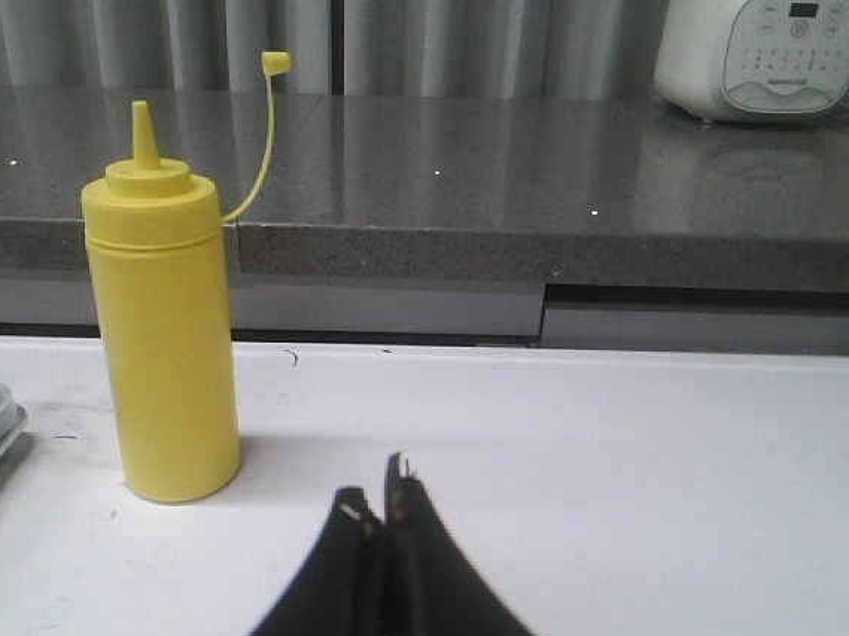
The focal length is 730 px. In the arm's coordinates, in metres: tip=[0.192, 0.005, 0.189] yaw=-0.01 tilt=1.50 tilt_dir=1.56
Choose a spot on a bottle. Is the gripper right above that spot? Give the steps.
Bottle: at (164, 343)
Going straight down, the gripper lands: below the picture
Gap right in the picture: about -0.101 m
Gap up in the picture: about 0.219 m
Picture right, in the arm's axes = (cos(yaw), sin(yaw)) = (cos(-0.01), sin(-0.01)) = (1.000, -0.010)
Picture up, in the arm's axes = (-sin(yaw), cos(yaw)) = (0.010, 1.000)
Move = gap right * picture right + gap up * picture up = -0.101 * (1.000, -0.010) + 0.219 * (0.010, 1.000) = (-0.099, 0.220) m
New position = tip + move = (0.192, 0.005) + (-0.099, 0.220) = (0.093, 0.225) m
Length of the move = sqrt((-0.099)^2 + 0.220^2) = 0.241 m
Lined up (within 0.02 m)? 0.241 >= 0.02, so no
